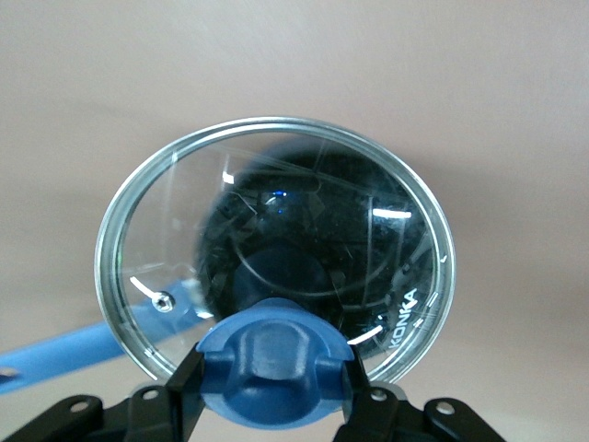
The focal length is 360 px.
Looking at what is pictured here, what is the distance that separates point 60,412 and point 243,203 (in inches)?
4.47

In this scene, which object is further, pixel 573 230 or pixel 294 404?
pixel 573 230

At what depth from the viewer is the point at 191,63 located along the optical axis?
10.18 inches

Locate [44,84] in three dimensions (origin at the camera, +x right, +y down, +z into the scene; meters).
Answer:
(-0.187, -0.104, 0.262)

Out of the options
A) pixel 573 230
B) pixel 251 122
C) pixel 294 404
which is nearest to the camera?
pixel 294 404

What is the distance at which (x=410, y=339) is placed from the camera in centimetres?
18.7

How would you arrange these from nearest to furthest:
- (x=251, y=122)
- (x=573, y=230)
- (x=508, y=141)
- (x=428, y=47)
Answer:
(x=251, y=122)
(x=428, y=47)
(x=508, y=141)
(x=573, y=230)

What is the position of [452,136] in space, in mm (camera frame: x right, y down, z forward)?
(124, -71, 284)

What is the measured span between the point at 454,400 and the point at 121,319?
0.155 meters

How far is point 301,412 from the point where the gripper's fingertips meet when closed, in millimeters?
31

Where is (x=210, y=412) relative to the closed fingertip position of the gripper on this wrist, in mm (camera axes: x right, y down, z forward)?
(-89, 152, 239)

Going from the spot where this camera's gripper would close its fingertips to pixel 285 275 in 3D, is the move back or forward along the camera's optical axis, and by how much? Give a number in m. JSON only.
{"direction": "forward", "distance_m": 0.021}

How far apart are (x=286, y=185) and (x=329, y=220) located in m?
0.029

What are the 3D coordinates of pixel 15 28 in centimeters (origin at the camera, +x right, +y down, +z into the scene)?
(-19.6, -13.7, 24.7)

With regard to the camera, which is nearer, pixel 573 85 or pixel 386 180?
pixel 386 180

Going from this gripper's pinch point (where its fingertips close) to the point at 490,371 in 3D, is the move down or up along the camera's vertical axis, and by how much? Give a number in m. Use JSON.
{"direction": "down", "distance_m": 0.098}

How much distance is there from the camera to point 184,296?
0.188 meters

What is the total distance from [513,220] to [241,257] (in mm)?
256

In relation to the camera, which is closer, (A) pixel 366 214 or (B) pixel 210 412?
(A) pixel 366 214

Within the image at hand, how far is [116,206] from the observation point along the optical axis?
6.36 inches

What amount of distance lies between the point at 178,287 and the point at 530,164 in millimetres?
290

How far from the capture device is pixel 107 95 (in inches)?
10.47

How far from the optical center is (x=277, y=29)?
0.251 meters

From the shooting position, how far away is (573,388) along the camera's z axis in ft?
1.303

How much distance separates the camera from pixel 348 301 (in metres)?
0.190

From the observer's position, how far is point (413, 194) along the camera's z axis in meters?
0.173

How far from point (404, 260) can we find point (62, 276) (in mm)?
312
